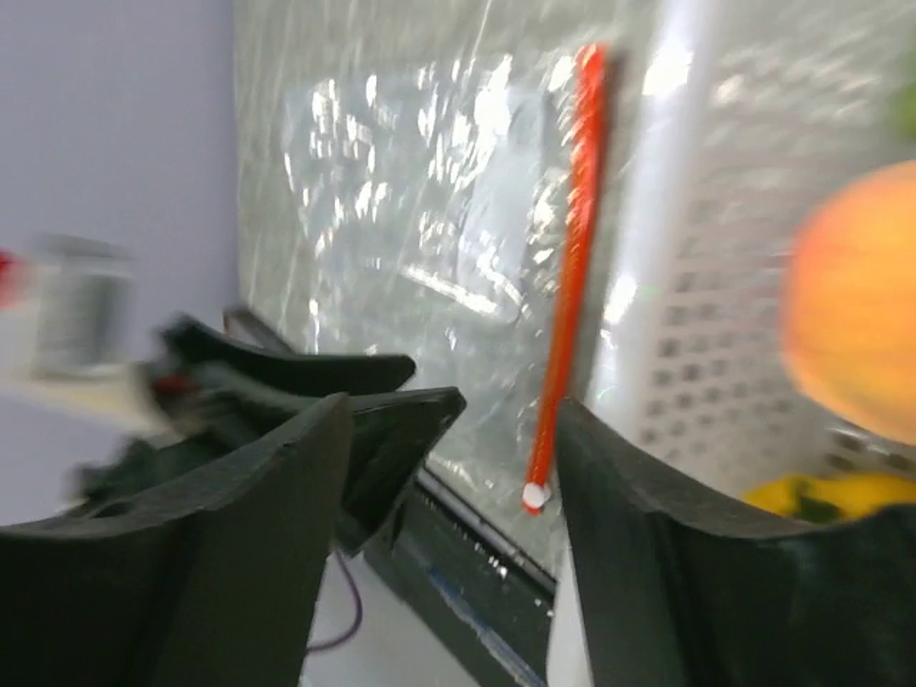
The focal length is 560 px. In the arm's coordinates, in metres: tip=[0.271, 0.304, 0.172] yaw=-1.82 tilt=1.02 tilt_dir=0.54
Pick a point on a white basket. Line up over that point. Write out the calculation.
White basket: at (767, 99)
Going straight down, the gripper lands at: (728, 330)
Offset right in the picture ≈ 0.039 m
Offset up in the picture ≈ 0.081 m
Picture right, in the arm's axes = (cos(yaw), sin(yaw)) = (cos(-1.82), sin(-1.82)) = (-0.247, -0.969)
Picture up, in the arm's axes = (-sin(yaw), cos(yaw)) = (0.969, -0.247)
Move = offset right · picture right + offset up · picture up = 0.039 · (-0.247, -0.969) + 0.081 · (0.969, -0.247) = (0.069, -0.058) m
Target = tip + move = (0.271, 0.304) + (0.069, -0.058) = (0.340, 0.246) m
Length of the move = √(0.069² + (-0.058)²) = 0.090 m
Lined up already (within 0.02 m)? 0.090 ≥ 0.02, so no
